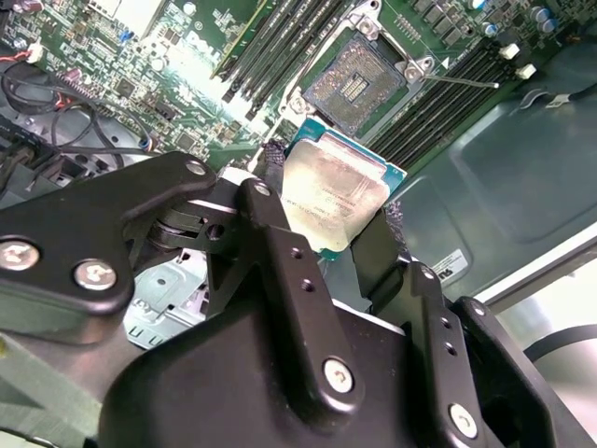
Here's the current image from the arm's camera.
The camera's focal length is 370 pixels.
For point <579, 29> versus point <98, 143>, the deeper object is point <98, 143>.
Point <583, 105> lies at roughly 22.0 centimeters from the camera.
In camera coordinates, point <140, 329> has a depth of 31.6 centimeters.
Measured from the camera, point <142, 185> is 8.8 centimeters away.
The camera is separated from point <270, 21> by 24.9 centimeters.
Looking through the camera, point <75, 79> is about 27.7 centimeters away.
